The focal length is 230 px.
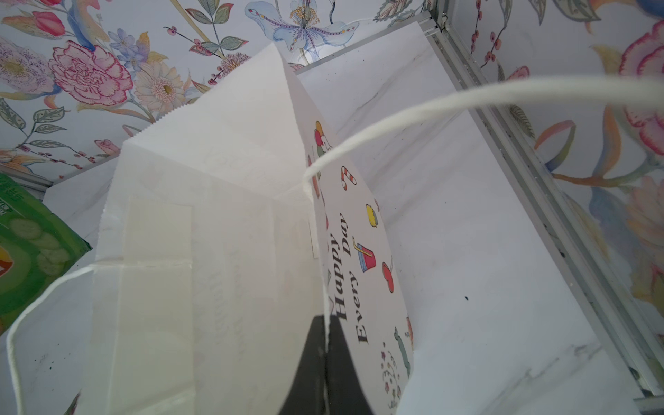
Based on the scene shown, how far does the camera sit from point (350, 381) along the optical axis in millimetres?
63

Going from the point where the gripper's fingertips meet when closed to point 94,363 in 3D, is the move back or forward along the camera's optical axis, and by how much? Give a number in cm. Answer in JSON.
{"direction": "forward", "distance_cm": 3.4}

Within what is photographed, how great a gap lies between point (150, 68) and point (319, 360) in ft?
2.168

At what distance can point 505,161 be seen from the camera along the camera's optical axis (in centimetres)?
35.7

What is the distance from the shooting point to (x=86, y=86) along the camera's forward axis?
0.514 metres

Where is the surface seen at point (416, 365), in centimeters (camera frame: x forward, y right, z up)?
(29.9, 11.9, -20.0)

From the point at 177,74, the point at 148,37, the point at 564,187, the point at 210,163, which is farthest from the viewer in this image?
the point at 177,74

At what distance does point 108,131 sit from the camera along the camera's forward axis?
0.618 metres

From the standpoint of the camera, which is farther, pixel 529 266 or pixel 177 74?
pixel 177 74

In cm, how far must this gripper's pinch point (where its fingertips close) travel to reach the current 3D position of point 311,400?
3.7

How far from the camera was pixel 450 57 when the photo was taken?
45.7cm

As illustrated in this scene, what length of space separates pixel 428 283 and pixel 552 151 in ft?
0.892

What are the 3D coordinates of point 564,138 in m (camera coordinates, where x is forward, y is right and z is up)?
(0.326, 0.339, 0.079)

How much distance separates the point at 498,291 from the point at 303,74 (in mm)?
520

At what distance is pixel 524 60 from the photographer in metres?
0.353

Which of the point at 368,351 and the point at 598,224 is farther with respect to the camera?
the point at 598,224

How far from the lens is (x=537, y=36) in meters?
0.321

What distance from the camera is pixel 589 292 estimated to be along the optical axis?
0.289 meters

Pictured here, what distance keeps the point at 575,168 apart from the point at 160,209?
50.0 centimetres

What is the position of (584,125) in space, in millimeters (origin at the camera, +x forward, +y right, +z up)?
(294, 331, 87)

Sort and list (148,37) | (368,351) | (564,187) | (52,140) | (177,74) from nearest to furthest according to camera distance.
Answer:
(368,351) → (564,187) → (148,37) → (177,74) → (52,140)

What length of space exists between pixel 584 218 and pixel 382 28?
50.3 centimetres

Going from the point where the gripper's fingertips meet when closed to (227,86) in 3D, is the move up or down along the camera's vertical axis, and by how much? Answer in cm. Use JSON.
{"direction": "up", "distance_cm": 11.6}

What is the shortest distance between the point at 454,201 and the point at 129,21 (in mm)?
651

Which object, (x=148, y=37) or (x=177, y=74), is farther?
(x=177, y=74)

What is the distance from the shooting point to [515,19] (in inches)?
13.67

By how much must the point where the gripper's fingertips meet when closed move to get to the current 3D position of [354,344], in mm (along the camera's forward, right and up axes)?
(15, 14, -14)
